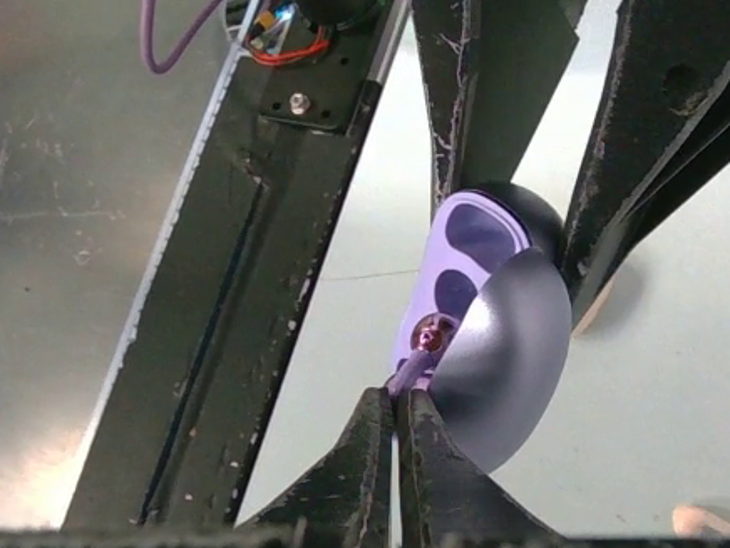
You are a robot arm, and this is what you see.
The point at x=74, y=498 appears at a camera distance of 49.3 cm.
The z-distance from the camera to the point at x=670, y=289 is 39.1 cm.
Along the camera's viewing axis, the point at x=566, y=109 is 44.4 cm out.
